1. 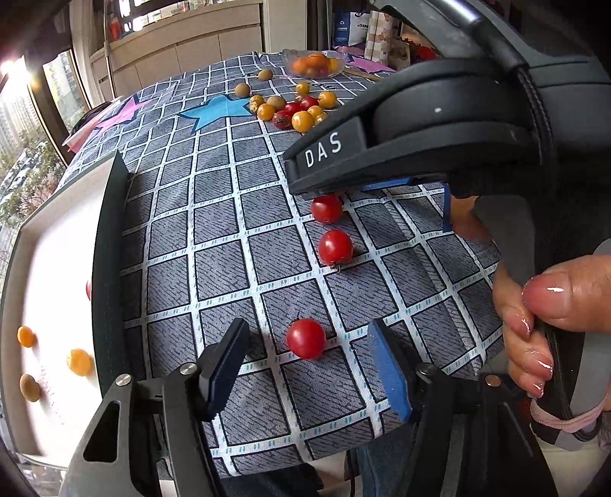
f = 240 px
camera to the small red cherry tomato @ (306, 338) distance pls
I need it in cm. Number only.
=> 10.7
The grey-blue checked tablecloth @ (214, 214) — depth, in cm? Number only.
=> 16.6
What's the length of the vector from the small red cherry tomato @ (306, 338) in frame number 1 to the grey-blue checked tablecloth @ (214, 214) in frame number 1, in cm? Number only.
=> 11.7
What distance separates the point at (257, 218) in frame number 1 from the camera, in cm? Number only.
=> 16.3
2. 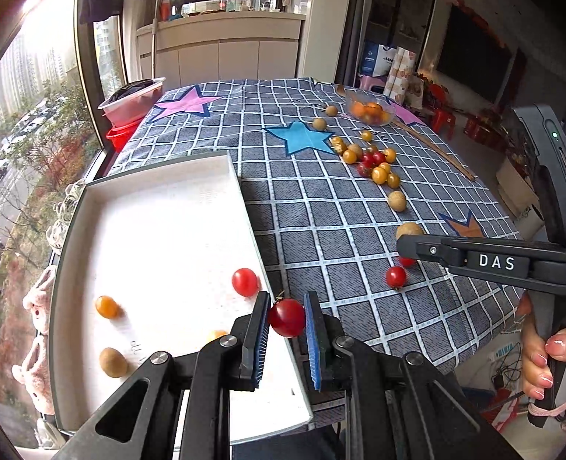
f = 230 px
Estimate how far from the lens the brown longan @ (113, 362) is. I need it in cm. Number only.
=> 11.3
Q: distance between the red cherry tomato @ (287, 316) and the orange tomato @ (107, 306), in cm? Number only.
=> 16.0
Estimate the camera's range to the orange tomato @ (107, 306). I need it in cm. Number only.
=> 14.4
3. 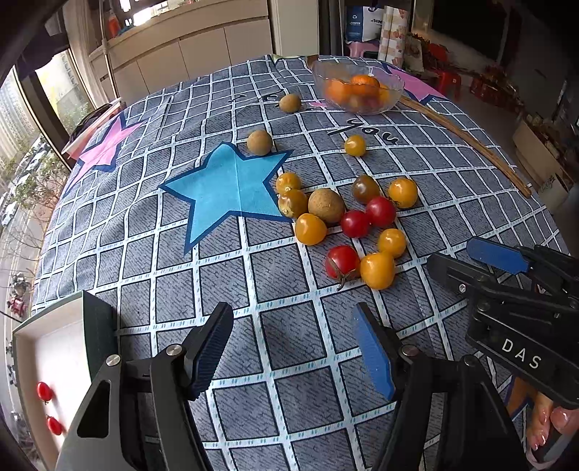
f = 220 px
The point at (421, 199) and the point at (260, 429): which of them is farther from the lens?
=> point at (421, 199)
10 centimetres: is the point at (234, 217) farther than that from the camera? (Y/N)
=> Y.
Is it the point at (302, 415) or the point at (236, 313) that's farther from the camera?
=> point at (236, 313)
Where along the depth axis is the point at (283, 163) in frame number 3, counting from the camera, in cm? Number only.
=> 19.8
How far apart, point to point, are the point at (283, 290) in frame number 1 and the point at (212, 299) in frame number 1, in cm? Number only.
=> 4.3
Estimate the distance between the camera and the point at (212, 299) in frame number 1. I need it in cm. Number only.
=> 13.2
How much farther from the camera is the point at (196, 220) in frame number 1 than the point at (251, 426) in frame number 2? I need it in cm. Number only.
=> 4.7
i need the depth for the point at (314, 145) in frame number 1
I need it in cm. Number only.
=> 7.0
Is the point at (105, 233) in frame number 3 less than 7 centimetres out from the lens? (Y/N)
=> N.
